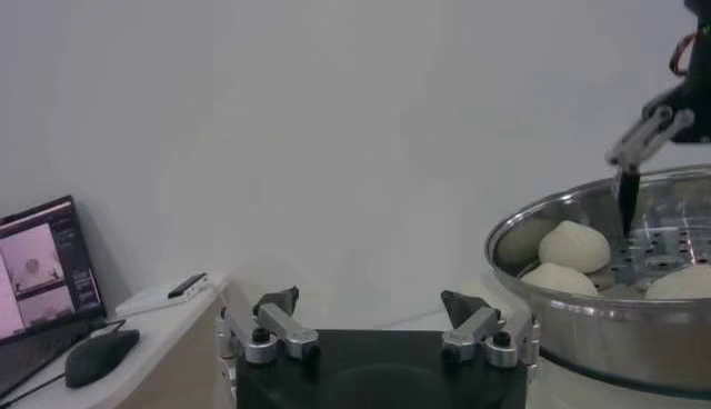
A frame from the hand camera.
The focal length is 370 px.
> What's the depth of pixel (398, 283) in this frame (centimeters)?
70.0
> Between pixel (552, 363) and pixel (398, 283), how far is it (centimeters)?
39.6
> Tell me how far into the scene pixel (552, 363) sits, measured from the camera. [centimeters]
31.4
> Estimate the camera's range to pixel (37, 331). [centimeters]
72.0
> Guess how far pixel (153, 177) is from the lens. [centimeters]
70.1
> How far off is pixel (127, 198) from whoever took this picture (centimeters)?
71.4
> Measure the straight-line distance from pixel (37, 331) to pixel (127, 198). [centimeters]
32.1
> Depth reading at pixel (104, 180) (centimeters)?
71.1
